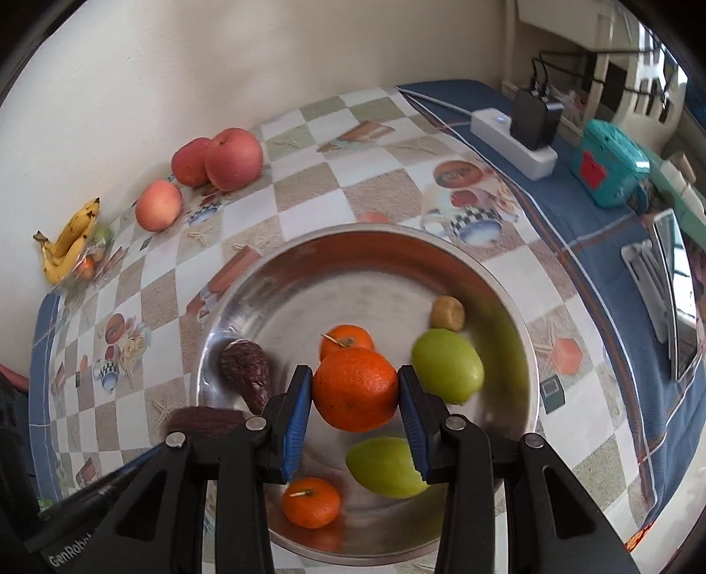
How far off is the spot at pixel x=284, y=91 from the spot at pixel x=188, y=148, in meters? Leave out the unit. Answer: 0.180
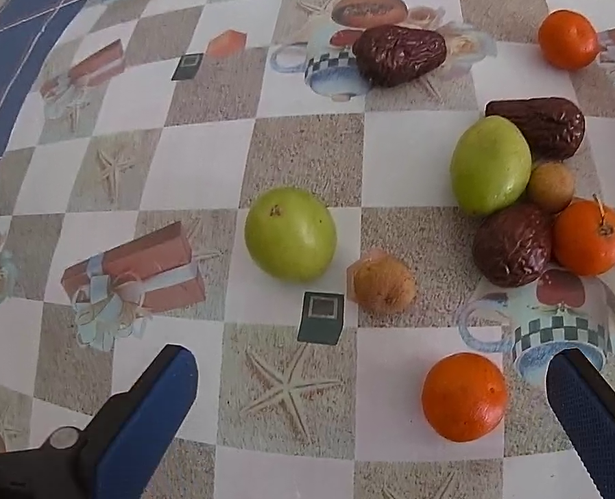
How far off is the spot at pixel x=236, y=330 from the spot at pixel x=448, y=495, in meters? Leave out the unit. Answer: 0.125
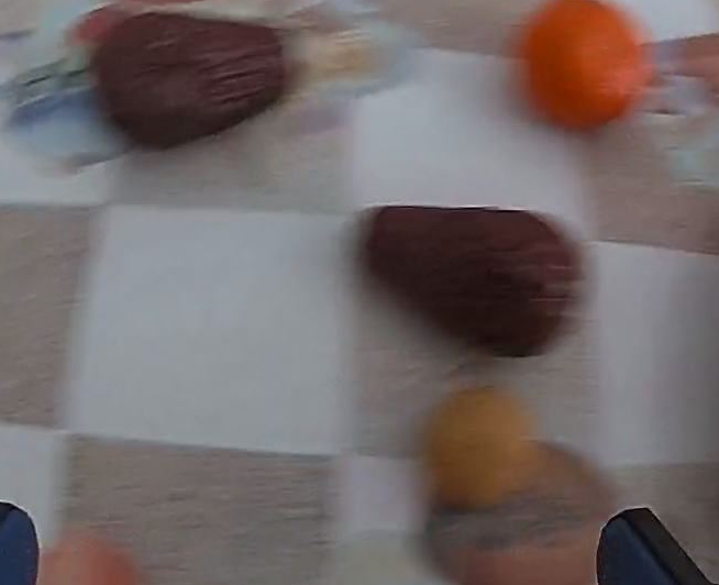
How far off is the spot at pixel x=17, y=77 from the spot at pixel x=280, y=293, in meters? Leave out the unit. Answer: 0.110
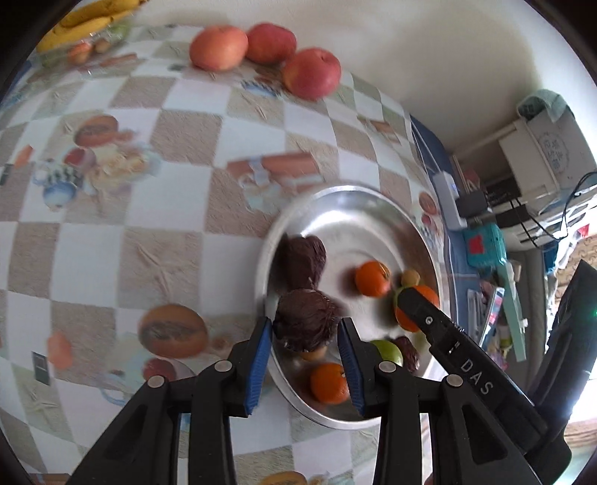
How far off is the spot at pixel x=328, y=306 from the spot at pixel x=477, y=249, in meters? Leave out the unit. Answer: 0.417
